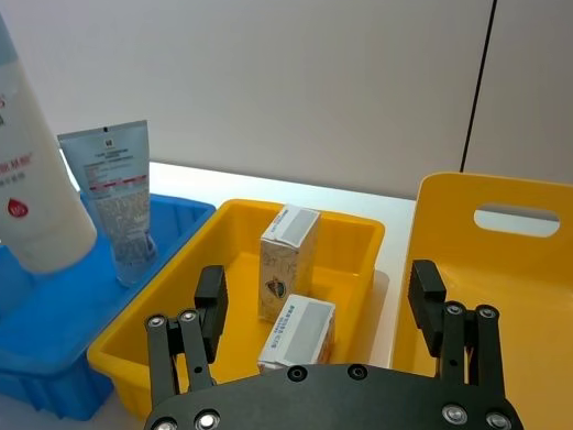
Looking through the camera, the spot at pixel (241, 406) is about 11.4 cm away.
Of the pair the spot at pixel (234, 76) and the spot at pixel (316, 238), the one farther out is the spot at pixel (234, 76).
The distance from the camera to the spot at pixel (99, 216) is 40.3 cm.
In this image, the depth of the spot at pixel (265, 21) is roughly 54.1 cm.
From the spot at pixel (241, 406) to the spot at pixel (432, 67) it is 47.6 cm.
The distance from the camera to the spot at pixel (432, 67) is 49.4 cm.
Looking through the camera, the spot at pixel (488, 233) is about 41.4 cm away.
